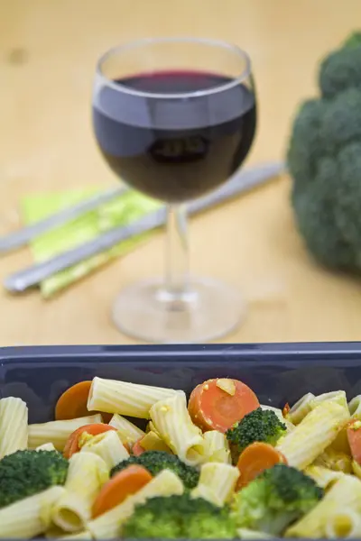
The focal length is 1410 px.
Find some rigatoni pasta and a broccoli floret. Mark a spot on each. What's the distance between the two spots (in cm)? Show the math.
Rigatoni pasta: at (126, 508), depth ~ 46.4 cm
Broccoli floret: at (180, 519), depth ~ 45.0 cm
Gap across the image ~ 1.8 cm
Depth gap = 46.4 - 45.0 = 1.4 cm
Straight-line distance = sqrt(gap across the image**2 + depth gap**2) = sqrt(1.8**2 + 1.4**2) = 2.3 cm
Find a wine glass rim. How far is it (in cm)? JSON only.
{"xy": [175, 94], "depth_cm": 65.8}
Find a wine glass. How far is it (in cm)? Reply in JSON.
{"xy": [174, 164], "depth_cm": 65.1}
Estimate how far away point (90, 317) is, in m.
0.683
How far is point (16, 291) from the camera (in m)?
0.693
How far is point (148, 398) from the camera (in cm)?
52.0
